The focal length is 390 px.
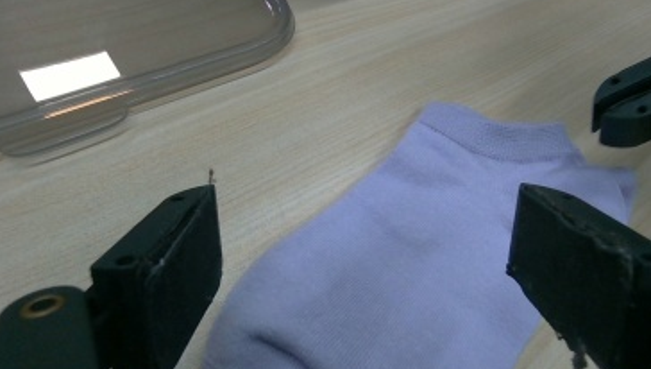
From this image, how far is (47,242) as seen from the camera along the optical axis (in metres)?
0.125

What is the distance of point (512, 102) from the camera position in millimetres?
208

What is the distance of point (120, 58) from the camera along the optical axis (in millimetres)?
169

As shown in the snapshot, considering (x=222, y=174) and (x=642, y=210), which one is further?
(x=642, y=210)

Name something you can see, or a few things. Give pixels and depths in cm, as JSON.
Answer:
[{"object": "sock", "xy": [422, 267], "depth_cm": 14.5}]

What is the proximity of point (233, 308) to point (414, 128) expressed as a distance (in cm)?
11.3

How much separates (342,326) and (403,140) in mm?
89

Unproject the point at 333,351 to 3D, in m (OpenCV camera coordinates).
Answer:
(0.003, 0.052, 0.123)

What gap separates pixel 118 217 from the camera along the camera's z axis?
0.134 metres

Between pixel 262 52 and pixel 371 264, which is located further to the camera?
pixel 262 52

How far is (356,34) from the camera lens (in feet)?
0.693

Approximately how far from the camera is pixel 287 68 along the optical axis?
0.613ft

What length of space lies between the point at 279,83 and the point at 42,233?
0.109m

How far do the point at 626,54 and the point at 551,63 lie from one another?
0.243ft

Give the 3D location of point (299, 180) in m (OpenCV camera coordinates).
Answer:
(-0.010, -0.002, 0.155)

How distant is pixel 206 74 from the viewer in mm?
172

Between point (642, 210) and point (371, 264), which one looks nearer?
point (371, 264)

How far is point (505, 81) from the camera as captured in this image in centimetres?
21.6
